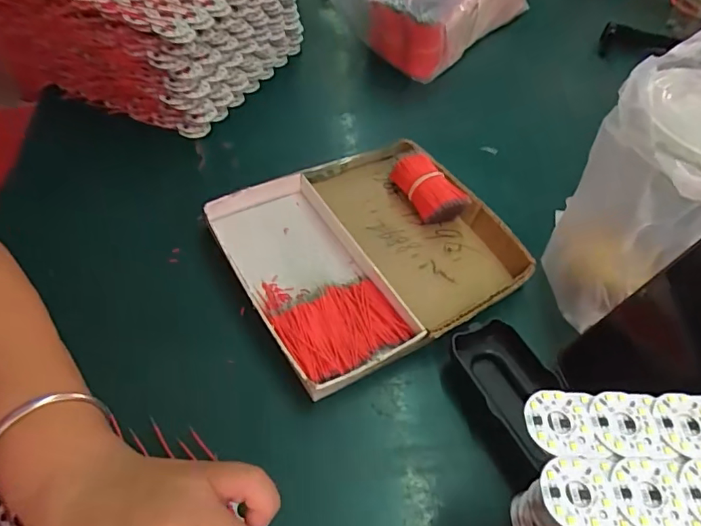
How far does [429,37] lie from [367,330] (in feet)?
1.211

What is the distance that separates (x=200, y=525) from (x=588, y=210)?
0.306 meters

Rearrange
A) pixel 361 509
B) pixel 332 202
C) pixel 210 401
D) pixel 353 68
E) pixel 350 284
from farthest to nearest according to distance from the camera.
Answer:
pixel 353 68
pixel 332 202
pixel 350 284
pixel 210 401
pixel 361 509

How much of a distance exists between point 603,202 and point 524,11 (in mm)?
497

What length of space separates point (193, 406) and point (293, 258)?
0.463 feet

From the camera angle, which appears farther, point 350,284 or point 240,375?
point 350,284

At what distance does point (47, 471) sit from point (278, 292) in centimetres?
19.3

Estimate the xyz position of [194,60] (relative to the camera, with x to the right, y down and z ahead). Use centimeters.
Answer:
(-15.1, -19.6, 49.9)

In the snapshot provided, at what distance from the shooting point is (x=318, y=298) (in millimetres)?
392

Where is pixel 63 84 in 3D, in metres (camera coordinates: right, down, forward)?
(-0.294, -0.182, 0.529)

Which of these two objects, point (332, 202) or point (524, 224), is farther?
point (524, 224)

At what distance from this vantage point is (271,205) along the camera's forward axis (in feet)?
1.490

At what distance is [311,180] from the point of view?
479mm

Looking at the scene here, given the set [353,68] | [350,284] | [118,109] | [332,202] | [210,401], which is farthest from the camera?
[353,68]

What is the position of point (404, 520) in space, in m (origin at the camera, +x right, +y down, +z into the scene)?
(0.033, 0.154, 0.310)

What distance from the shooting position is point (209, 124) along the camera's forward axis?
1.753ft

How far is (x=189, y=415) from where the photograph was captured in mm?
335

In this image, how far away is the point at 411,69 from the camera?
0.655 meters

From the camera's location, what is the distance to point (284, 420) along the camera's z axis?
0.344 meters

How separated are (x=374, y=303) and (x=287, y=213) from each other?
4.70 inches

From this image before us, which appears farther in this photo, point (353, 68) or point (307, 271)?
point (353, 68)

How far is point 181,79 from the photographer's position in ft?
1.631

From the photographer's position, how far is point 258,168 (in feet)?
1.637
